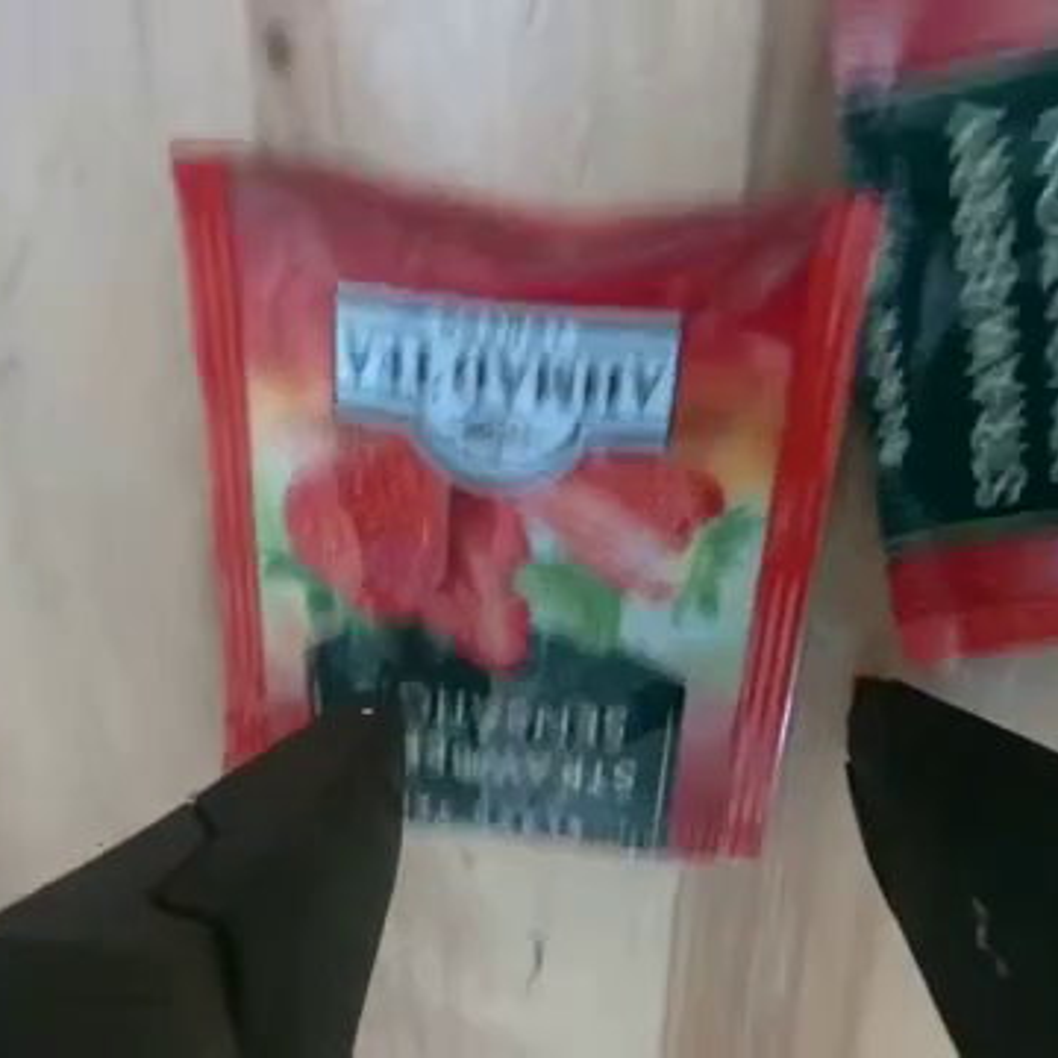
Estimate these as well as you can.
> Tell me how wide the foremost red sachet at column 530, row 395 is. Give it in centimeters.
Roughly 6 cm.
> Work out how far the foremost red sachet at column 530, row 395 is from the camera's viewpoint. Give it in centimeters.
8 cm from the camera.
